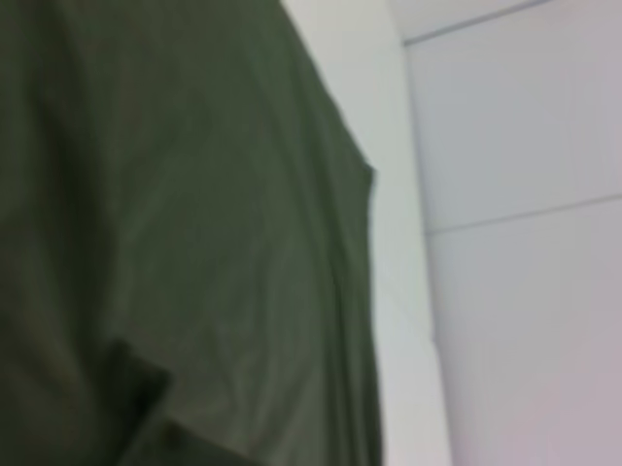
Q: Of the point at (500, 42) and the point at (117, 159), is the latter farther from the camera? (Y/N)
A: N
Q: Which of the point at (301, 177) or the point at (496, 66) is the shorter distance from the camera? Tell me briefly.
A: The point at (301, 177) is closer.
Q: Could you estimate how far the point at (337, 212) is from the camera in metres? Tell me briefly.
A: Around 0.530 m.
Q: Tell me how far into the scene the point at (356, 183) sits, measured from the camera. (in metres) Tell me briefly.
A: Its depth is about 0.632 m.
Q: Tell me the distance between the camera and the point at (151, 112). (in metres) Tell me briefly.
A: It's 0.306 m away.
